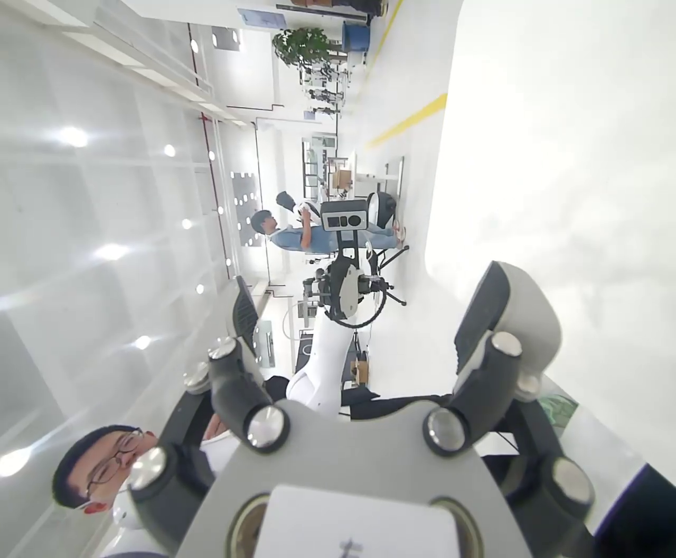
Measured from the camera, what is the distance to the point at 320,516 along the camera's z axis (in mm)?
47

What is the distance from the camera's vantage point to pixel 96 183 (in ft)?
12.816

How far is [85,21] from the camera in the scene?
318.8cm

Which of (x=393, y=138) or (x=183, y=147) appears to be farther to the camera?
(x=183, y=147)

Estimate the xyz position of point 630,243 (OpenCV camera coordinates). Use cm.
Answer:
(24.1, -1.5, 20.9)

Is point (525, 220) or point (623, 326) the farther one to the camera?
point (525, 220)

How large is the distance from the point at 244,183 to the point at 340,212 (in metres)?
7.723

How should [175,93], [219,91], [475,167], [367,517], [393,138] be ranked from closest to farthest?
1. [367,517]
2. [475,167]
3. [393,138]
4. [175,93]
5. [219,91]

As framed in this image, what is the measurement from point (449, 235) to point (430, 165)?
6.073ft

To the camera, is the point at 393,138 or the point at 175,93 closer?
the point at 393,138

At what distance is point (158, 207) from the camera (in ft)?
16.363

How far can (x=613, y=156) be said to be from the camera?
22.2cm

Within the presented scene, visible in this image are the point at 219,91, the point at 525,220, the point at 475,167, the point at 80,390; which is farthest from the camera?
the point at 219,91

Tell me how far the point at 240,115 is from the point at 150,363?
6.317 metres

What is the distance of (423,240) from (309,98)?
597.6 centimetres

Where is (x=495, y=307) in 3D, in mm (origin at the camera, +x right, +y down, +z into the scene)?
(48, 17, 83)

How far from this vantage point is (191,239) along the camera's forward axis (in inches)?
227.90

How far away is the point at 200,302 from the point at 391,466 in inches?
289.96

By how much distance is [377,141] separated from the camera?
386.2cm

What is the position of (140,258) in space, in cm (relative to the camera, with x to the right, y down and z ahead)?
(-426.4, -5.7, 460.2)

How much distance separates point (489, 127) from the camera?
1.289 feet

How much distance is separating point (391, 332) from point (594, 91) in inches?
125.16

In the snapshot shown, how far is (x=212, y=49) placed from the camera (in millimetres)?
5771
